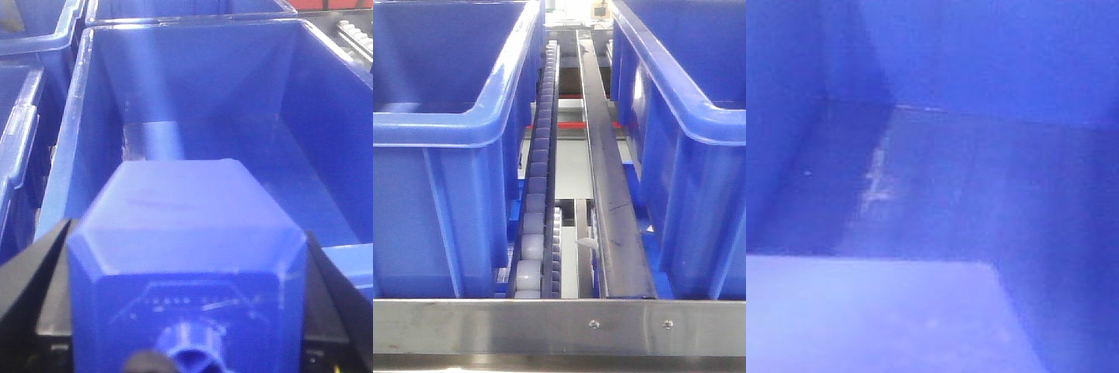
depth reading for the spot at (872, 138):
63 centimetres.
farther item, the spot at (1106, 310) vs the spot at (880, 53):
The spot at (880, 53).
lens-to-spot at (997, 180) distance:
59 centimetres.
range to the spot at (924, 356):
9 centimetres.
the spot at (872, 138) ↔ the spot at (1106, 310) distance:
22 centimetres.
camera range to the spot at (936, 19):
61 centimetres.
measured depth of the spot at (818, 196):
57 centimetres.
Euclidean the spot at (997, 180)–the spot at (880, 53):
14 centimetres.
